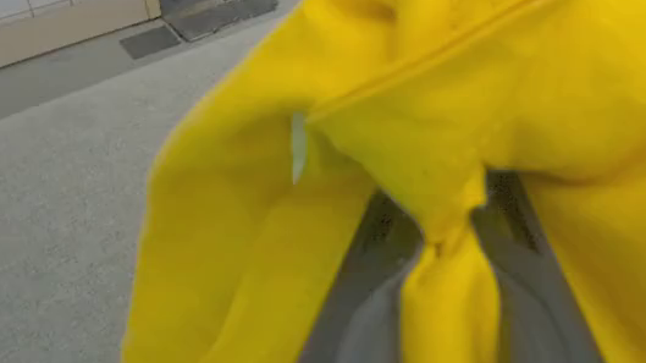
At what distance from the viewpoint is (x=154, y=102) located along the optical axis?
1.248 ft

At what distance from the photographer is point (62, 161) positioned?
346 millimetres

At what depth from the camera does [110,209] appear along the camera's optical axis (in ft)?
1.061

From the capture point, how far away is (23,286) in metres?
0.296

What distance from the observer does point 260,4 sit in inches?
38.44

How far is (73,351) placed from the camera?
277mm

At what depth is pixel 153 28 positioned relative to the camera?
0.924 meters

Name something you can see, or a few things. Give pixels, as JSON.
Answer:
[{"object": "garment", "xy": [625, 194]}]

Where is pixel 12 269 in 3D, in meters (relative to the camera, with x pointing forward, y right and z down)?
(0.301, -0.139, 0.039)

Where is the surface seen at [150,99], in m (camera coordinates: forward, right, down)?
(0.382, -0.103, -0.051)

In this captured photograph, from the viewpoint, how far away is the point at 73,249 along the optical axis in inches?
12.13

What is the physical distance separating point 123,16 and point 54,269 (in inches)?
26.77
